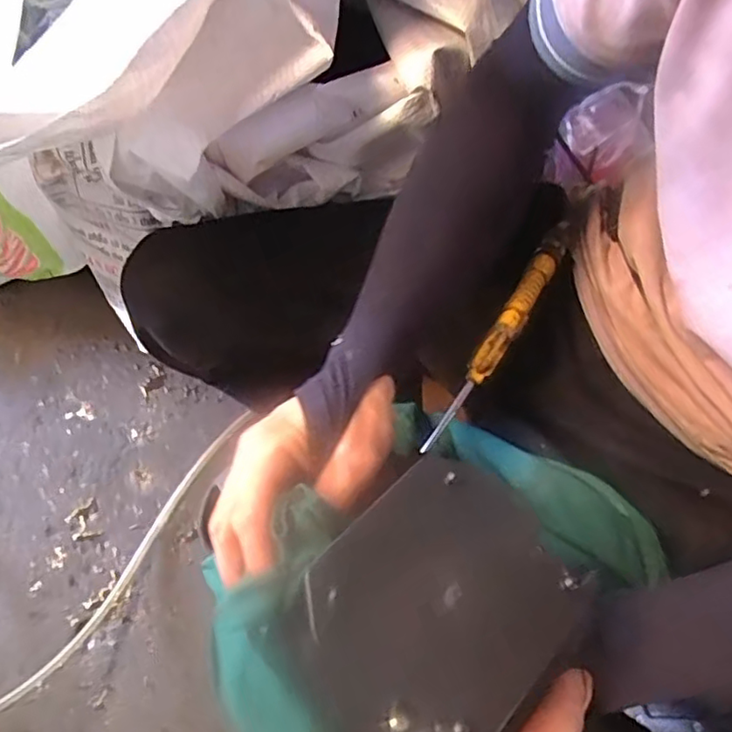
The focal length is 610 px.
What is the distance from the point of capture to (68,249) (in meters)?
0.585

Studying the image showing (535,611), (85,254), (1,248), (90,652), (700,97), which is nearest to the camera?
(700,97)

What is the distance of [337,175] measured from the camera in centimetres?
48.8

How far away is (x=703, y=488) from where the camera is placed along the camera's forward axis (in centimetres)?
45.0

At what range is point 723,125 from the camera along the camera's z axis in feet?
0.984

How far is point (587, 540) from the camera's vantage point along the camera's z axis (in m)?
0.420

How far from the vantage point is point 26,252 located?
0.561m

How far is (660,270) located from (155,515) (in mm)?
701

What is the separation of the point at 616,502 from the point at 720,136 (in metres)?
0.244

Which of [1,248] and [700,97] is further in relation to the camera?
[1,248]

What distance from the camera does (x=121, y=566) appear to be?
32.23 inches

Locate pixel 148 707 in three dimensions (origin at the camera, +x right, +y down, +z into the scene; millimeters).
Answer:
(-268, 420, 745)

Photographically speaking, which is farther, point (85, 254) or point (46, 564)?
point (46, 564)

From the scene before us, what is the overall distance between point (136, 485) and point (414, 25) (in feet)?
2.192

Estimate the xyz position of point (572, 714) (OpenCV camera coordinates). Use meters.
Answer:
(0.102, 0.172, 0.298)

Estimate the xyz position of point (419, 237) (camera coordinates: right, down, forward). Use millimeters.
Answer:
(40, -95, 448)

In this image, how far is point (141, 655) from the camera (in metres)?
0.766

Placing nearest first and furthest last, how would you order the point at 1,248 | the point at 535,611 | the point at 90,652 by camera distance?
the point at 535,611 < the point at 1,248 < the point at 90,652

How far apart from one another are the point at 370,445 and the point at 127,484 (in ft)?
2.044

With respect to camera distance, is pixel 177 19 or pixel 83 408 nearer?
pixel 177 19

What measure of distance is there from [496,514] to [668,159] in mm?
257

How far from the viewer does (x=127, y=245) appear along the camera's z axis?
0.617m

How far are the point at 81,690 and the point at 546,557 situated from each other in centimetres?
62.6
